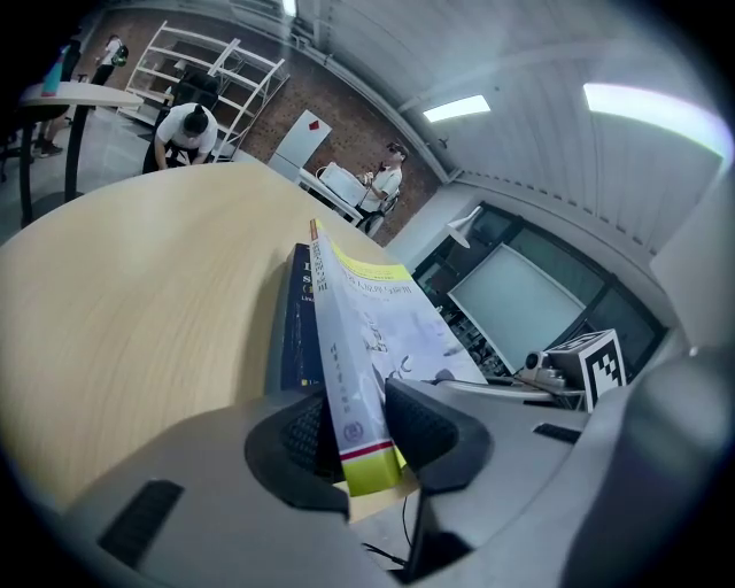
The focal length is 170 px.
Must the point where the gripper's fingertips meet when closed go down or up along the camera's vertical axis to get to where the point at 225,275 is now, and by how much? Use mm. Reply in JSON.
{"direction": "up", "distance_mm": 75}

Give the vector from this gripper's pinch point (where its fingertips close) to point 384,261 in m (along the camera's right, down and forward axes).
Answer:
(0.074, -0.203, 0.653)

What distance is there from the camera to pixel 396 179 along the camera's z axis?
177.9cm

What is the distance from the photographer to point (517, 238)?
7.265 feet

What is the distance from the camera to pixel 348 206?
1.697 metres

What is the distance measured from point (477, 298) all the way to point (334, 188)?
2.429m

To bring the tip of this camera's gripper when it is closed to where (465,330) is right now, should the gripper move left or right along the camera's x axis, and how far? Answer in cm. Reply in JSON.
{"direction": "right", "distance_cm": 149.2}

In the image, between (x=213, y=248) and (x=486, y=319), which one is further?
(x=486, y=319)

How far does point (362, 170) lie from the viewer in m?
3.027

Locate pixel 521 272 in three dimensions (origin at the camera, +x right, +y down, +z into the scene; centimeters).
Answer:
(220.0, -30.9, 195.2)

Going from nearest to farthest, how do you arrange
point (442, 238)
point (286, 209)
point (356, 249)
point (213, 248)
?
1. point (213, 248)
2. point (286, 209)
3. point (356, 249)
4. point (442, 238)

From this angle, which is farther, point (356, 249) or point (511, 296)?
point (511, 296)

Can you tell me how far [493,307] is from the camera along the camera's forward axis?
213.8 cm

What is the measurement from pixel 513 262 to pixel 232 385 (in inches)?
120.52

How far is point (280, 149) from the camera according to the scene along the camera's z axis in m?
2.051

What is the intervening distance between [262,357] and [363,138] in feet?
12.837

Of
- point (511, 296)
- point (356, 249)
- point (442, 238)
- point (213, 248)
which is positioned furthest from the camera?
point (442, 238)

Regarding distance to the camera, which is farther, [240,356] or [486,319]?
[486,319]

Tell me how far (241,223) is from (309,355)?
256 mm

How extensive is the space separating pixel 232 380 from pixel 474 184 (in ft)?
13.008

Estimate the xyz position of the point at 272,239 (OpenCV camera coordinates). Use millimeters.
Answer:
(-160, -96, 272)

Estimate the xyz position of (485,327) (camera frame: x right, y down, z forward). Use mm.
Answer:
(1669, 466, 2127)

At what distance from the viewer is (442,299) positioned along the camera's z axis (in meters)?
2.809

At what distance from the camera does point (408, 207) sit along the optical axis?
369.4 centimetres

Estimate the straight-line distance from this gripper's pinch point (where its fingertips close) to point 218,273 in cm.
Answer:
18.5

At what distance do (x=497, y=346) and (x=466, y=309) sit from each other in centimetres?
71.5

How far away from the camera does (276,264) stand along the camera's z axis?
0.769 ft
